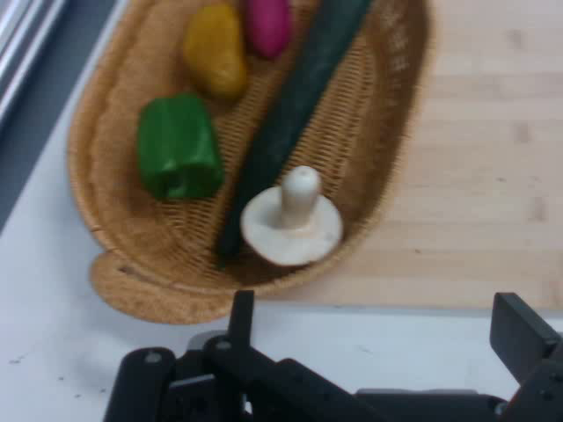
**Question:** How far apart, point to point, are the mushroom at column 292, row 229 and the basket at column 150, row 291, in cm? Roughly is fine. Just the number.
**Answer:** 12

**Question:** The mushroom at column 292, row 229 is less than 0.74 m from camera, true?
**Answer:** Yes.

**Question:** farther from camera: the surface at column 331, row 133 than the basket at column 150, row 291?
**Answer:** Yes.

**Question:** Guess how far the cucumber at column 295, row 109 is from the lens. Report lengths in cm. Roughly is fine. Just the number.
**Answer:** 43

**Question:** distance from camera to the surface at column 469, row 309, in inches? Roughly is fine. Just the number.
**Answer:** 17

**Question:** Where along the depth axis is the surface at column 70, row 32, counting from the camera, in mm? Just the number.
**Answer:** 686

